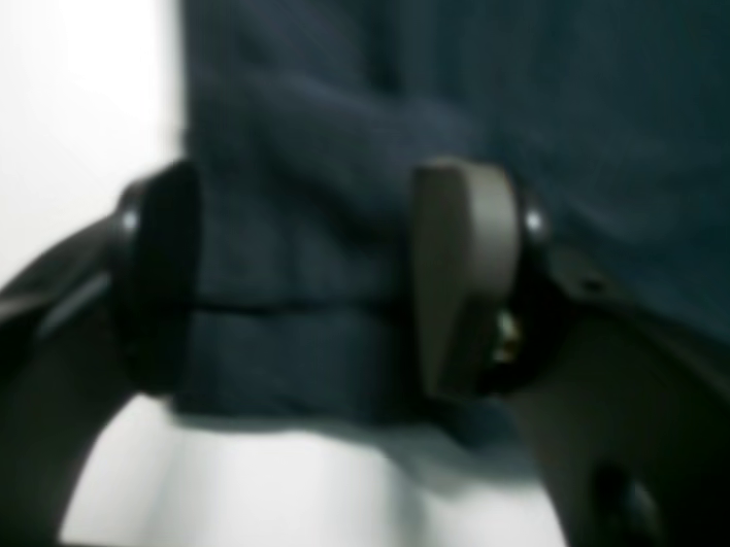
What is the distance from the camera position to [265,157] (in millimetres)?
158

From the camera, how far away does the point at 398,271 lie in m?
0.15

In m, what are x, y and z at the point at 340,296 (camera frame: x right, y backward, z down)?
(-0.007, -0.157, 0.006)

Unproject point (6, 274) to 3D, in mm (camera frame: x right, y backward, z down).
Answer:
(-111, -164, 0)

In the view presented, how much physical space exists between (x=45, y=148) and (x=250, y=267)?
0.08 meters

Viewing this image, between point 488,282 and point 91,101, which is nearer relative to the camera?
point 488,282

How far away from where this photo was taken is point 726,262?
0.15 m

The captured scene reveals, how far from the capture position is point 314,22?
0.533 ft

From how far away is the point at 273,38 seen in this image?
0.16 m

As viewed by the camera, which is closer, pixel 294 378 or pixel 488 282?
pixel 488 282

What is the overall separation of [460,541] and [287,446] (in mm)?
51

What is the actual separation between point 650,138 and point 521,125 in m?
0.03

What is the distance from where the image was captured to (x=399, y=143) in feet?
0.50

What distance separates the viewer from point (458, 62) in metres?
0.16

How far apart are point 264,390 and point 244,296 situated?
2.7 cm

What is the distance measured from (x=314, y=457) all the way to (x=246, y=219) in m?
0.07

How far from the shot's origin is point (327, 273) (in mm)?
157

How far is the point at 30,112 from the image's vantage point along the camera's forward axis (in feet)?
0.54

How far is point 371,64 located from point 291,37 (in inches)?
1.01

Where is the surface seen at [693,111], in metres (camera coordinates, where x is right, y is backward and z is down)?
(0.087, -0.155, -0.044)
